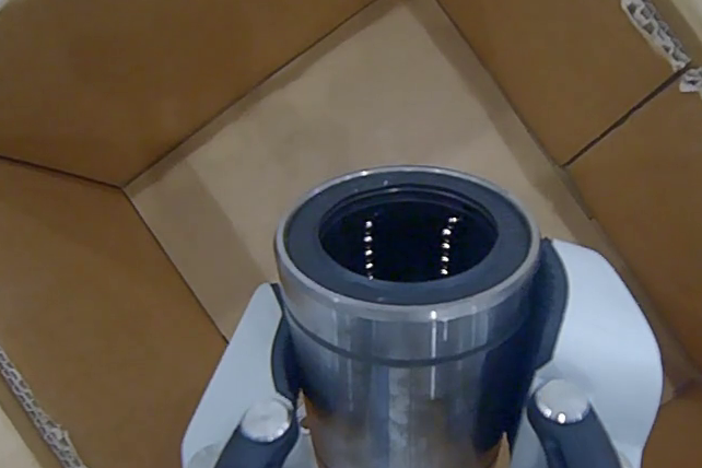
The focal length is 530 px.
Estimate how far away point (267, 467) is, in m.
0.08
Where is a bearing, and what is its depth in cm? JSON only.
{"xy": [406, 312], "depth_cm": 8.6}
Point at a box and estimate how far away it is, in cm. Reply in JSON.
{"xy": [71, 60], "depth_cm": 20.1}
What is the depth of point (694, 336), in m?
0.27
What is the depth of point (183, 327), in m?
0.28
